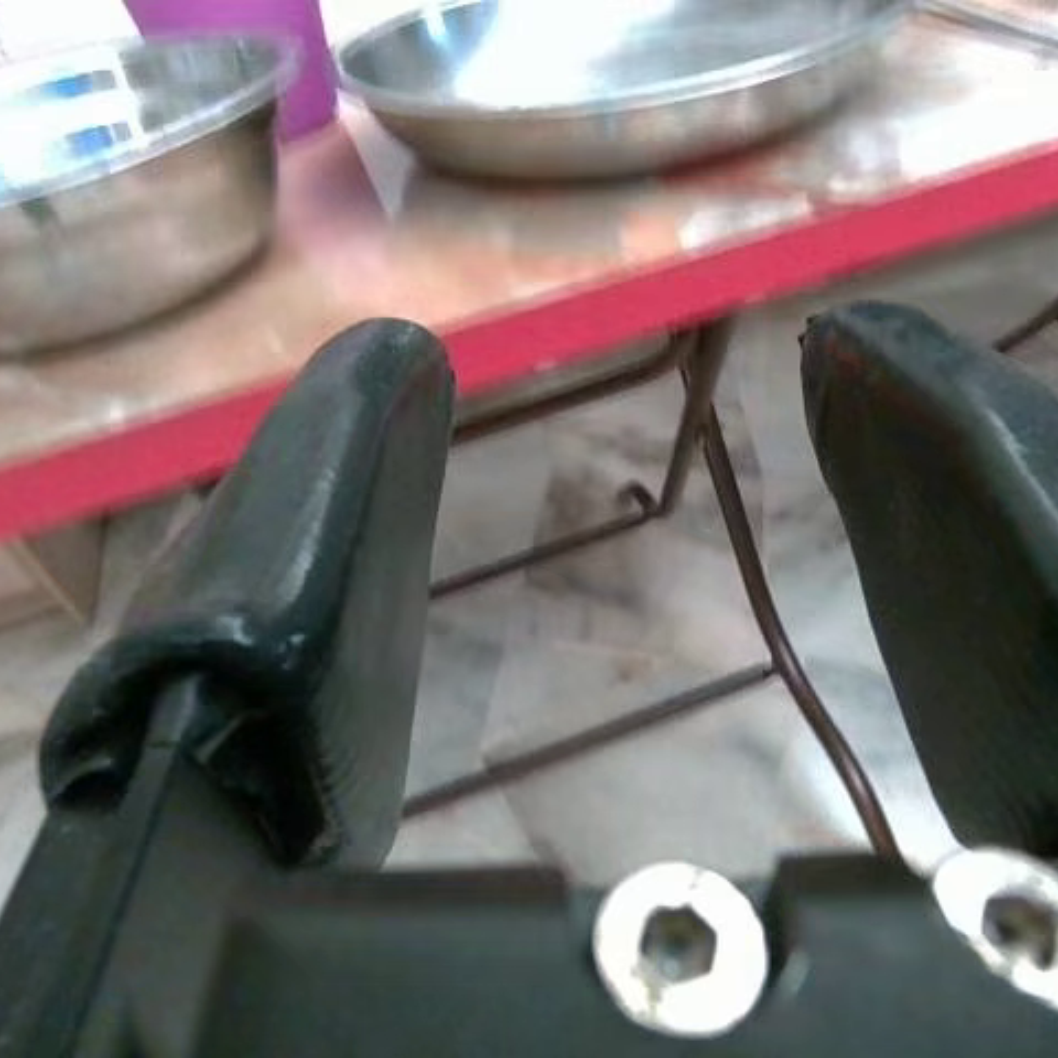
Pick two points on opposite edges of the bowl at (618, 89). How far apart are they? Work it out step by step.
Actual size ≈ 14.7 cm
Edges: (344, 89), (849, 89)
Size in the image = 849 - 344 = 505 px
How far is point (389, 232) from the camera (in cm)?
25.2
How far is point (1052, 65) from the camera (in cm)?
28.2
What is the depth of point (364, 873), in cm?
5.3
